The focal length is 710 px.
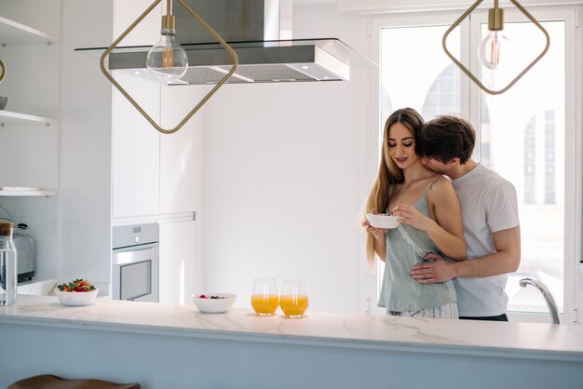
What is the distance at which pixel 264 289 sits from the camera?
238 cm

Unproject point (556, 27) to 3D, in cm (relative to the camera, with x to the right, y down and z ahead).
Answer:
(169, -107, 450)

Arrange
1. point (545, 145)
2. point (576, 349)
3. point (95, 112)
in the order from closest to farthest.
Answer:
point (576, 349)
point (95, 112)
point (545, 145)

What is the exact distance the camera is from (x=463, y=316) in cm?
279

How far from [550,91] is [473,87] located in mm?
486

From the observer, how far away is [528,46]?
14.9ft

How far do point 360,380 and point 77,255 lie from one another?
1979mm

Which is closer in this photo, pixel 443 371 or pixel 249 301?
pixel 443 371

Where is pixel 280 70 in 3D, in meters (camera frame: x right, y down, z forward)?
(-0.04, -0.45, 2.53)

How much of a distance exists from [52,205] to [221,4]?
1.62m

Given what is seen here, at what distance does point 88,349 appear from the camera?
2424 mm

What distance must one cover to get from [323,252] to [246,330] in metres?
2.61

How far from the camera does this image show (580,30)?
14.6ft

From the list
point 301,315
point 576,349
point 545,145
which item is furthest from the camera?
point 545,145

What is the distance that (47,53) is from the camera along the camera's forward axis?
365 centimetres

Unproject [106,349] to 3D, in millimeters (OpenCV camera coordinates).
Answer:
(-629, 528, 2400)

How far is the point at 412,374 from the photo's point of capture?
2105mm

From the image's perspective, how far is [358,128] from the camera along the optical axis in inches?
186

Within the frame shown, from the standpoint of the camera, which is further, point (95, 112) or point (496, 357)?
point (95, 112)

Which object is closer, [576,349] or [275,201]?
[576,349]

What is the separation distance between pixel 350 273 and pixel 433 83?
1385mm

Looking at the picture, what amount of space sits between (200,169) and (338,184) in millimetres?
956

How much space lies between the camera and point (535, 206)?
4574 millimetres
